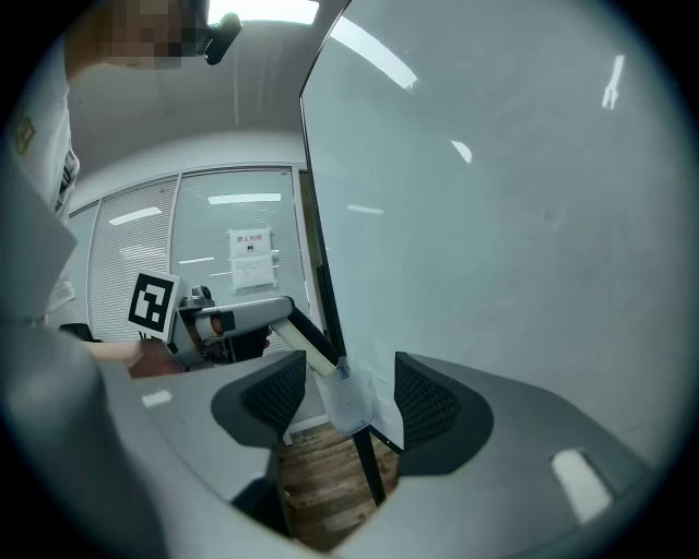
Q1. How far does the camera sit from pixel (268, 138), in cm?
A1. Close to 131.5 cm.

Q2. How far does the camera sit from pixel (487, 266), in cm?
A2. Close to 8.7 cm.

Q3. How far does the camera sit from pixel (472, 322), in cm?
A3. Close to 9.9 cm.

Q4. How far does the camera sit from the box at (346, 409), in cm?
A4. Close to 18.7 cm.

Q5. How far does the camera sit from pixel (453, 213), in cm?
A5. Close to 10.1 cm.

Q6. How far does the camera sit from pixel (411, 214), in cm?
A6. Close to 13.3 cm.

